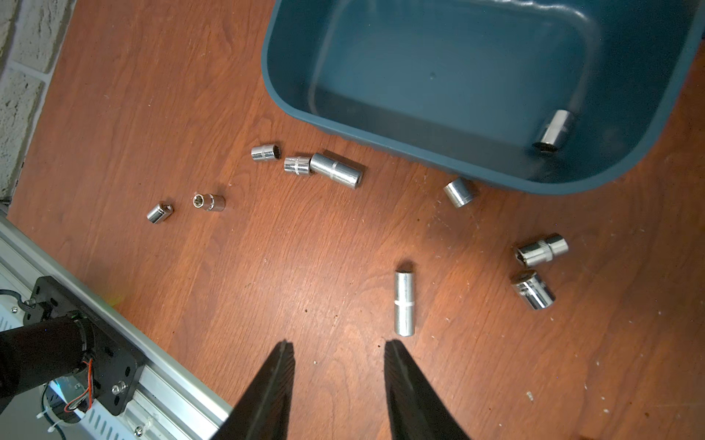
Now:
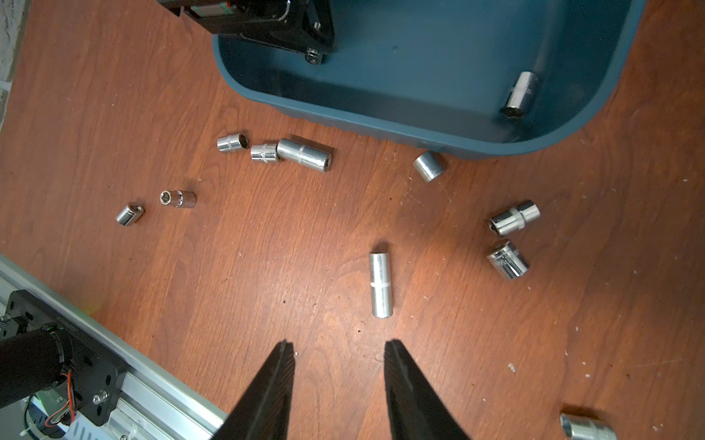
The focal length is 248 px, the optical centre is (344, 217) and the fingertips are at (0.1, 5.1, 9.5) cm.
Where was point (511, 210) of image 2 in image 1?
[539, 242]
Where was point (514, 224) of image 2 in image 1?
[542, 256]
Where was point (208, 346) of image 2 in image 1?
[227, 347]
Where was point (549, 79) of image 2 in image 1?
[585, 118]
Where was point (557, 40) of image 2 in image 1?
[594, 81]
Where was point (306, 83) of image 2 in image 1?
[342, 103]
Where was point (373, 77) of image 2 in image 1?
[408, 102]
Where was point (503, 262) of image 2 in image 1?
[528, 292]
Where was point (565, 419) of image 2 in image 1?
out of view
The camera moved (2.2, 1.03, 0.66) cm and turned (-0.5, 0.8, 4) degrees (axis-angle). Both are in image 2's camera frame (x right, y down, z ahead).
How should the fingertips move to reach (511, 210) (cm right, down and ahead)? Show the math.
In image 1: (539, 242)
Lens distortion: small
Corrected for the turn = (539, 242) rotated by (0.5, -0.8, -4) degrees = (535, 226)
Disparity in x = 535 − 511 = 24 px
Pixels from centre = 535 − 344 = 191 px
Depth = (focal length × move right − pixels from centre × move ahead) ÷ disparity = (248 × 2.2 − 191 × 0.66) ÷ 24 = (545.6 − 126.06) ÷ 24 = 419.54 ÷ 24 = 17.5 cm
Right of the camera = (x − centre x) × depth ÷ focal length = (511 − 344) × 17.5 ÷ 248 = 11.8 cm
Down from the camera = (y − centre y) × depth ÷ focal length = (210 − 217) × 17.5 ÷ 248 = -0.5 cm
Offset = (right, down, depth) − fingertips = (11.8, -0.5, 17.5) − (0.1, 5.1, 9.5) = (11.7, -5.6, 8.0) cm
Between the fingers? no
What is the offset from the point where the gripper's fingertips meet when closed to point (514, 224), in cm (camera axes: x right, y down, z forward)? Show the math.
In image 1: (542, 256)
Lens distortion: small
Corrected for the turn = (542, 256) rotated by (0.5, -0.8, -4) degrees = (538, 240)
Disparity in x = 538 − 514 = 24 px
Pixels from centre = 538 − 344 = 194 px
Depth = (focal length × move right − pixels from centre × move ahead) ÷ disparity = (248 × 2.2 − 194 × 0.66) ÷ 24 = (545.6 − 128.04) ÷ 24 = 417.56 ÷ 24 = 17.4 cm
Right of the camera ≈ 12.1 cm
Down from the camera ≈ 0.4 cm
Offset = (right, down, depth) − fingertips = (12.1, 0.4, 17.4) − (0.1, 5.1, 9.5) = (12.0, -4.7, 7.9) cm
Between the fingers? no
